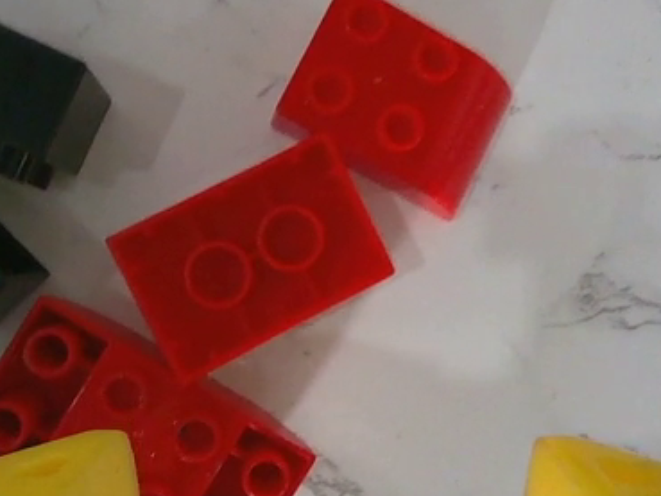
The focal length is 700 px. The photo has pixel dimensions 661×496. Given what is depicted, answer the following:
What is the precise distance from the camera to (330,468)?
162 millimetres

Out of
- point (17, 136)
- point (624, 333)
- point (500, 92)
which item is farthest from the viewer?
point (624, 333)

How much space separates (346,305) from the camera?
163 millimetres

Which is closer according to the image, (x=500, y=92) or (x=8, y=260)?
(x=8, y=260)

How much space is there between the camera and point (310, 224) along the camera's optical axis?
139mm

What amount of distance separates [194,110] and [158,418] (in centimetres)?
6.8

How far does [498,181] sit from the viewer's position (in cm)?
16.9

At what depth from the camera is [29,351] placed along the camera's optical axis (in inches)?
5.09

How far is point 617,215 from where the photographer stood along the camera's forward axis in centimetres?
17.3

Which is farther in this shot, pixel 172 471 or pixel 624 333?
pixel 624 333

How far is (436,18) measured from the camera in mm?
166

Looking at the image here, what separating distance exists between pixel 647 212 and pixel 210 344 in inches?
4.44

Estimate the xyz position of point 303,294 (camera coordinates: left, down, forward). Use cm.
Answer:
(0.5, 0.9, 13.9)

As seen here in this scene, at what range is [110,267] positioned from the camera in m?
0.15

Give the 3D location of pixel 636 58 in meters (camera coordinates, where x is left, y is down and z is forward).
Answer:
(-0.076, -0.047, 0.174)

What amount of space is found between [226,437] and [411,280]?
0.185ft

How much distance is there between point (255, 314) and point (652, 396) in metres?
0.10

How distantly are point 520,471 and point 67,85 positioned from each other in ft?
0.43

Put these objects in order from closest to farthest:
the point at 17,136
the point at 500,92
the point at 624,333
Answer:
the point at 17,136, the point at 500,92, the point at 624,333

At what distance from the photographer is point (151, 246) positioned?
0.436ft

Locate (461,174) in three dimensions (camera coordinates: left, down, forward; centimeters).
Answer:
(-2.8, -1.6, 15.3)

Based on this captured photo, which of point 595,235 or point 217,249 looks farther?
point 595,235

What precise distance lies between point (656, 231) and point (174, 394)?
123 mm
